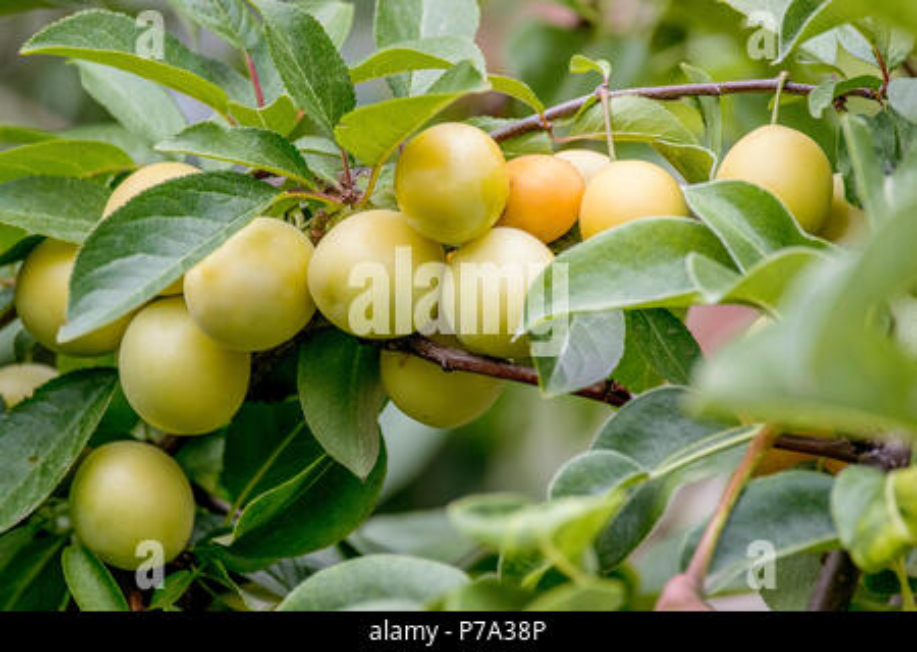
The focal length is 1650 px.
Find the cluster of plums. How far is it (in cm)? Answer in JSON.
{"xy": [306, 276], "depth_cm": 35.4}
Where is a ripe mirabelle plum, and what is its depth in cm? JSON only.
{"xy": [180, 371], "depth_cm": 36.3}
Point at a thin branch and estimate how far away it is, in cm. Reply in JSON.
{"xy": [667, 96], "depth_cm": 38.2}
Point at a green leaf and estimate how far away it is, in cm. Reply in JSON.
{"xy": [133, 56], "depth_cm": 35.9}
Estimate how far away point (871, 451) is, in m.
0.321
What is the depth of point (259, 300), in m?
0.348
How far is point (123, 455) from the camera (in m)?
0.388
